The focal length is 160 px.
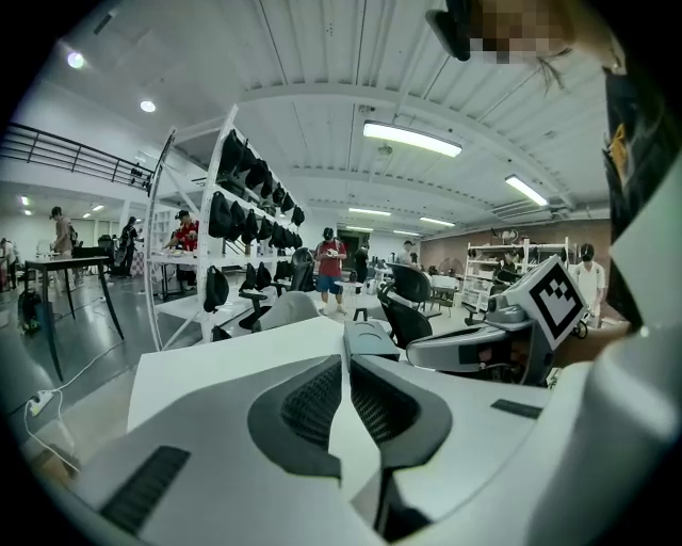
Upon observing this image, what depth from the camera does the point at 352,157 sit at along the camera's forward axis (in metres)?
2.569

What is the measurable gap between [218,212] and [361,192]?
385.9 centimetres

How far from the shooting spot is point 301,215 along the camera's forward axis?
8.164 ft

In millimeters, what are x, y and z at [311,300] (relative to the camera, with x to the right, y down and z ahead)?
(-266, 208, 1289)

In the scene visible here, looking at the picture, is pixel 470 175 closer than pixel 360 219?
Yes

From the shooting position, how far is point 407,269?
726 mm

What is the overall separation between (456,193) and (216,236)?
4.485 metres

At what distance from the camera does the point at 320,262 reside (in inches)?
118.00

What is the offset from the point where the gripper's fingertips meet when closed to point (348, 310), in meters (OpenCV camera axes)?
(0.090, 0.683, 3.115)

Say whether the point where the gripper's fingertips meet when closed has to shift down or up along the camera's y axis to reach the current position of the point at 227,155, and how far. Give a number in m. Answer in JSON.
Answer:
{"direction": "up", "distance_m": 0.766}

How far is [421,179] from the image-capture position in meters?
2.955

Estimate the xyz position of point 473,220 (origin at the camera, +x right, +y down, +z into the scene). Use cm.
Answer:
(407.1, -172.2, 411.5)

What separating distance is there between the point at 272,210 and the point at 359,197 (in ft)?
10.179

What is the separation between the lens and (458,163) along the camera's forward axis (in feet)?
6.864

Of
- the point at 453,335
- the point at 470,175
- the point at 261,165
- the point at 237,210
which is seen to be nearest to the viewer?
the point at 453,335

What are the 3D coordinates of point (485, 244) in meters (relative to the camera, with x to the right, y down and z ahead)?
(4.093, -0.875, 3.744)

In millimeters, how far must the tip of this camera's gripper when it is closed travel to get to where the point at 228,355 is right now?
554

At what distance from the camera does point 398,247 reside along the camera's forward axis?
177.12 inches

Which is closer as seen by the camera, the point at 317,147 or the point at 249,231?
the point at 249,231

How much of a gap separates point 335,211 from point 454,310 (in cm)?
421.6

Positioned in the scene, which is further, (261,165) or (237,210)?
(261,165)

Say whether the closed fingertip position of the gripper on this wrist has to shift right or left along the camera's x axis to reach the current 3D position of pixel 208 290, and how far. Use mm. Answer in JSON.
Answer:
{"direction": "left", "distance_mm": 750}

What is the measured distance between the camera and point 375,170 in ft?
8.986

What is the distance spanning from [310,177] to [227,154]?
2.782 meters

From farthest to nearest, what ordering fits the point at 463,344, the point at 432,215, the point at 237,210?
the point at 432,215 → the point at 237,210 → the point at 463,344

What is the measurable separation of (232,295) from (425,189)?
156.95 inches

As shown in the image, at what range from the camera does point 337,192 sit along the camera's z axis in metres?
4.101
